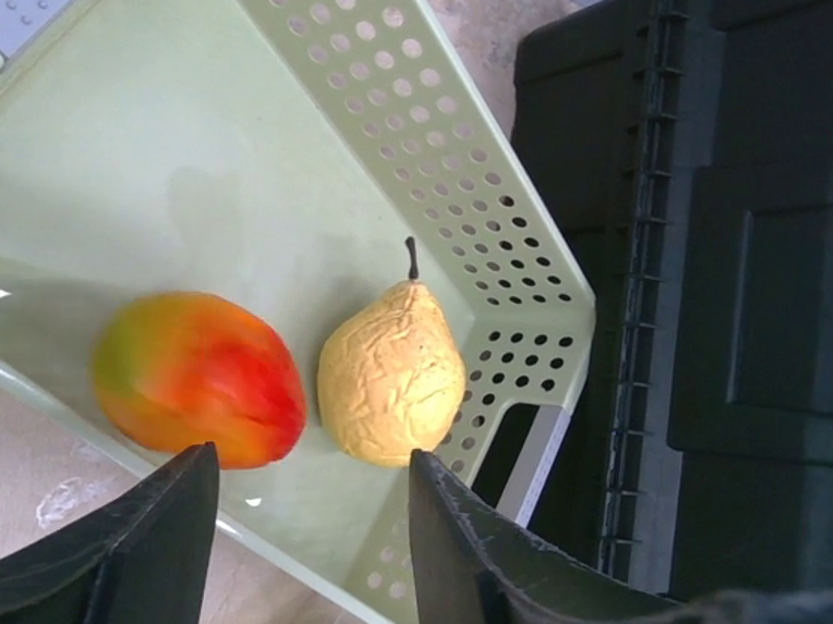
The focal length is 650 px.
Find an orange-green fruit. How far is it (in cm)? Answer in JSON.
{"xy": [197, 379], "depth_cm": 20.2}
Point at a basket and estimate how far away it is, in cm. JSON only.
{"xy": [143, 141], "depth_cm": 26.4}
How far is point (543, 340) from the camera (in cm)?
37.9
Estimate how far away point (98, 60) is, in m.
0.250
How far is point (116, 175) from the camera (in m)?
0.258
